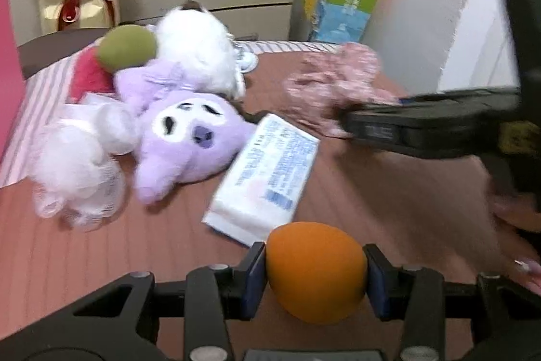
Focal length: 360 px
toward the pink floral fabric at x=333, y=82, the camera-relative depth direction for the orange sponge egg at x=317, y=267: farther
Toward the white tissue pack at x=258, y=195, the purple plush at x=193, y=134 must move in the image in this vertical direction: down.
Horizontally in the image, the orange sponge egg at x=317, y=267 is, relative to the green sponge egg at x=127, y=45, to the right.
